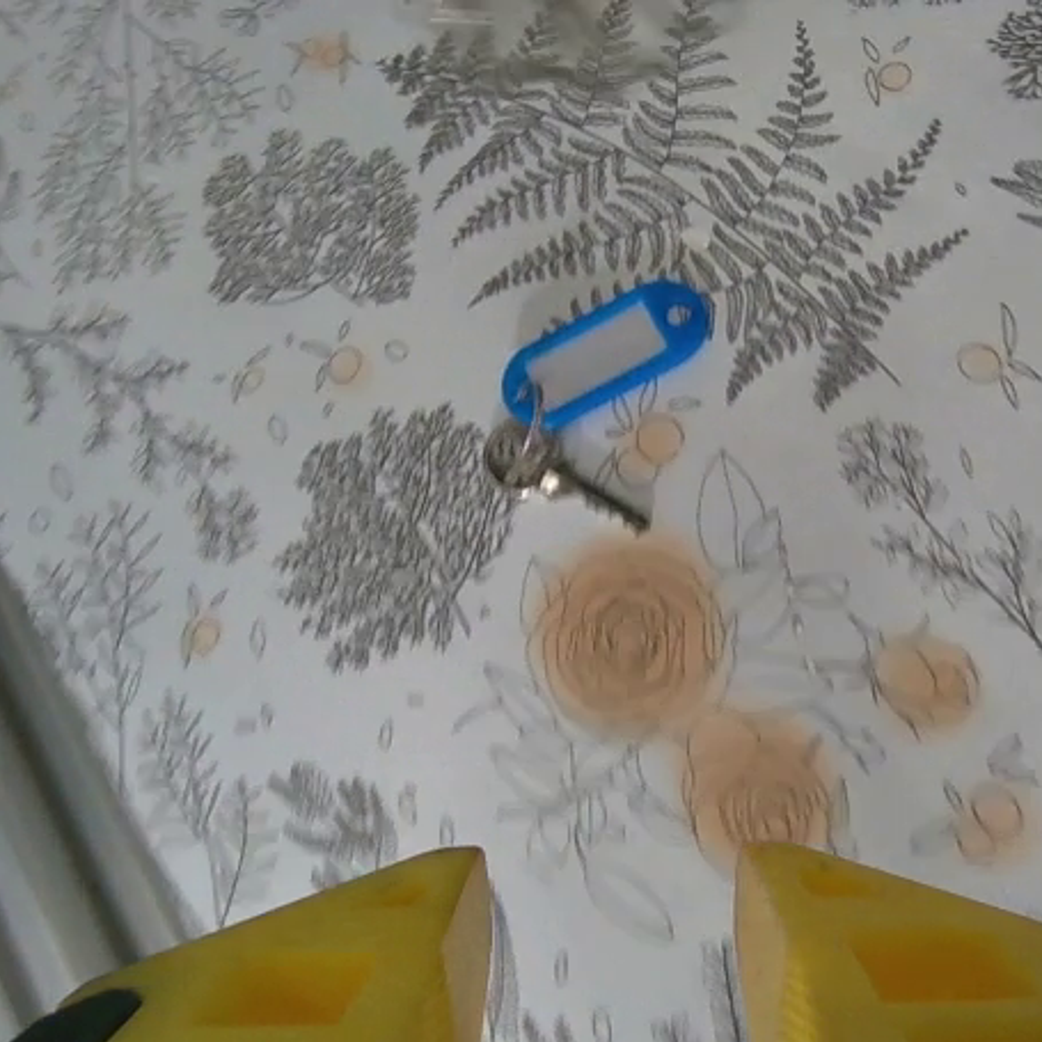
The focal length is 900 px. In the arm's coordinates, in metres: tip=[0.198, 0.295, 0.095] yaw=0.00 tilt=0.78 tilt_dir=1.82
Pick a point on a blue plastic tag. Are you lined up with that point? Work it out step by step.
Blue plastic tag: pixel (601, 353)
Spot straight below the gripper: (711, 863)
Error right in the image ≈ -0.018 m
Error up in the image ≈ 0.109 m
Image right, in the arm's axes = (cos(yaw), sin(yaw)) = (cos(0.00), sin(0.00)) = (1.000, 0.000)
Image up, in the arm's axes = (-sin(yaw), cos(yaw)) = (0.000, 1.000)
Move = error right · image right + error up · image up = -0.018 · (1.000, 0.000) + 0.109 · (0.000, 1.000) = (-0.018, 0.109) m
Goal = tip + move = (0.198, 0.295) + (-0.018, 0.109) = (0.180, 0.404) m
Length of the move = √((-0.018)² + 0.109²) = 0.110 m
Lined up (within 0.02 m)? 0.110 ≥ 0.02, so no
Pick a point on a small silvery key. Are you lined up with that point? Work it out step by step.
Small silvery key: pixel (578, 482)
Spot straight below the gripper: (711, 863)
Error right in the image ≈ -0.024 m
Error up in the image ≈ 0.079 m
Image right, in the arm's axes = (cos(yaw), sin(yaw)) = (cos(0.00), sin(0.00)) = (1.000, 0.000)
Image up, in the arm's axes = (-sin(yaw), cos(yaw)) = (0.000, 1.000)
Move = error right · image right + error up · image up = -0.024 · (1.000, 0.000) + 0.079 · (0.000, 1.000) = (-0.024, 0.079) m
Goal = tip + move = (0.198, 0.295) + (-0.024, 0.079) = (0.174, 0.374) m
Length of the move = √((-0.024)² + 0.079²) = 0.083 m
Lined up (within 0.02 m)? 0.083 ≥ 0.02, so no
